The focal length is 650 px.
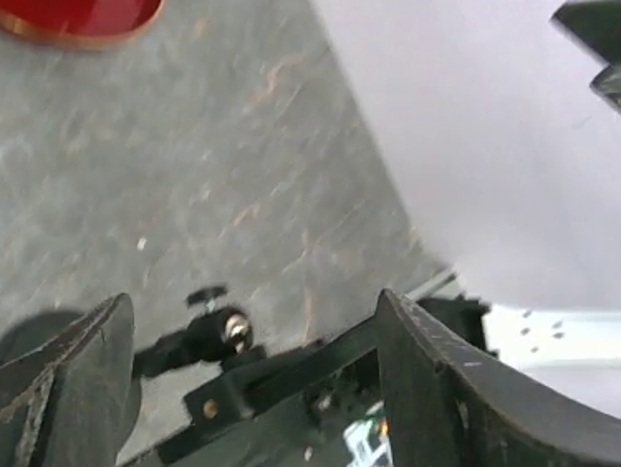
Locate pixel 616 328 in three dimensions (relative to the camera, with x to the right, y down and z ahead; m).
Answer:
(0.275, 0.086, 0.603)

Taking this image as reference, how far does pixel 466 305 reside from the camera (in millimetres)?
607

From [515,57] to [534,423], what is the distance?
2.678ft

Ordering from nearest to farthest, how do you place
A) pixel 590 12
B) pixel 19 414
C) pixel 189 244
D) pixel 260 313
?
pixel 19 414
pixel 590 12
pixel 189 244
pixel 260 313

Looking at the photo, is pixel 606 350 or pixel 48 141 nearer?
pixel 48 141

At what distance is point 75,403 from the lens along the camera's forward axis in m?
0.101

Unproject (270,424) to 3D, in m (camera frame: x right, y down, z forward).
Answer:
(-0.035, 0.168, 0.571)

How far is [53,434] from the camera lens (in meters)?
0.091

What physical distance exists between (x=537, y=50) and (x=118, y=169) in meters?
0.541

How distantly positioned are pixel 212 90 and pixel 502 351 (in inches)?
15.09

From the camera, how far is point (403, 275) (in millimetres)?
839

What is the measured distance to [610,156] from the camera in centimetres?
79.3

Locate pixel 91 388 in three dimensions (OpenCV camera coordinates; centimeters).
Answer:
(-3.8, 2.7, 11.1)

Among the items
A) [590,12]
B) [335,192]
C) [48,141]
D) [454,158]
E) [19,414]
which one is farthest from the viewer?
[454,158]

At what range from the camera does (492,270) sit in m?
0.906

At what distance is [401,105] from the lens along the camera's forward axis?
91.6 centimetres

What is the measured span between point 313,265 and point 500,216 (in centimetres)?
31.1

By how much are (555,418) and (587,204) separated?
2.633 ft

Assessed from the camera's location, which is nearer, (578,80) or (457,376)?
(457,376)

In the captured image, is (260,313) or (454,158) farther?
(454,158)

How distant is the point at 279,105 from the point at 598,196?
0.403m

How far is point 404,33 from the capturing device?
89.2 cm

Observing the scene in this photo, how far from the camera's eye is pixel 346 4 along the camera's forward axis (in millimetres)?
928
